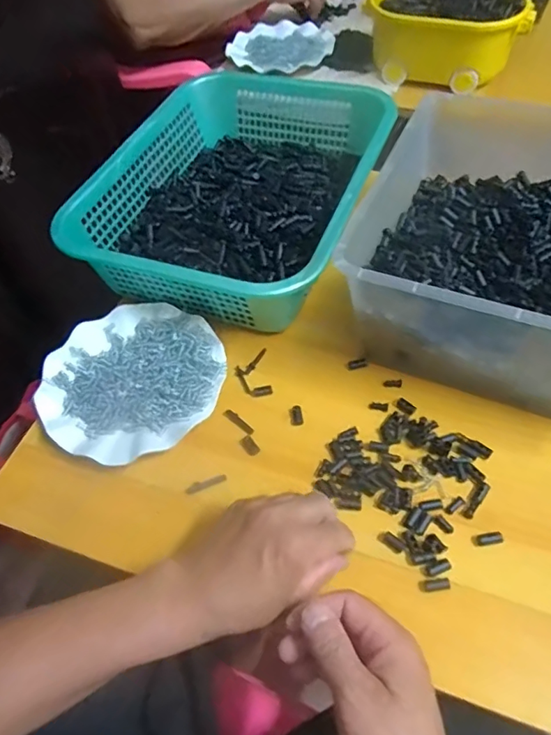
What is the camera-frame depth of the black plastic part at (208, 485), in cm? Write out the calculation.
Edge pixels: (185, 491), (226, 478)
True span across the line of sight ≈ 3.9 cm
Span in the image = √((226 − 185)² + (491 − 478)²) = 43 px
Focal length ≈ 520 px
Distance from the camera = focal length × true span / span in the image = 520 × 3.9 / 43 = 47.2 cm
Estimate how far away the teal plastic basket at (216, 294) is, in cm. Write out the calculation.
Edge pixels: (51, 237), (396, 108)
True span across the line of sight ≈ 44.6 cm
Span in the image = √((396 − 51)² + (237 − 108)²) = 368 px
Distance from the camera = focal length × true span / span in the image = 520 × 44.6 / 368 = 63.0 cm
